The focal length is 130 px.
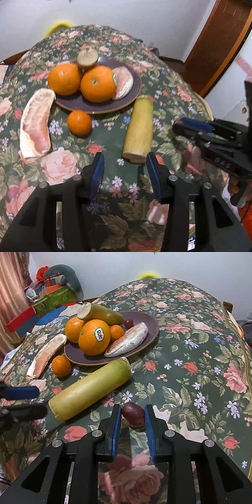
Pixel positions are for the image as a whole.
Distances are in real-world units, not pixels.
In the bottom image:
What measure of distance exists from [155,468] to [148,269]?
5.004 ft

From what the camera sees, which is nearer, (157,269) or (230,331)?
(230,331)

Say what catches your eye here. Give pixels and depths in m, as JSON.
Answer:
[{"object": "floral cloth", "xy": [199, 355], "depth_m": 0.195}, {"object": "small red date", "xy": [132, 414], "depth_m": 0.117}, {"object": "small tangerine", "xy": [116, 333], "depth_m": 0.225}, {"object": "peeled pomelo wedge", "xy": [129, 339], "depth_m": 0.204}]

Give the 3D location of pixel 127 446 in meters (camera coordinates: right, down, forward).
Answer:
(0.001, 0.069, 0.121)

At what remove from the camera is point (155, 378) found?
171mm

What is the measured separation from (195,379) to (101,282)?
1.639 m

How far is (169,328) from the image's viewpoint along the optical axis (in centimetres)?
25.0

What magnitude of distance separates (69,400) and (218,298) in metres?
1.608

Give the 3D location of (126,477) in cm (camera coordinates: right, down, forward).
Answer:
(-0.1, 9.5, 9.9)

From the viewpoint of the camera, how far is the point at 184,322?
27.4 centimetres

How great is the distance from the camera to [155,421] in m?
0.093

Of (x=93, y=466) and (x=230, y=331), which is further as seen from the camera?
(x=230, y=331)

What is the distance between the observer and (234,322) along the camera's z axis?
14.06 inches

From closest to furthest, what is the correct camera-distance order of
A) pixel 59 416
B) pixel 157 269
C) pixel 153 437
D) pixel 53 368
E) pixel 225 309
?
pixel 153 437 < pixel 59 416 < pixel 53 368 < pixel 225 309 < pixel 157 269

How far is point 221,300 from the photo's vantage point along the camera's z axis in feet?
3.141

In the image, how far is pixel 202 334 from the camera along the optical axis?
22.2 centimetres

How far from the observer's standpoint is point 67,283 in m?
1.212

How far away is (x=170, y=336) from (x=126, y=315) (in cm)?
13.2
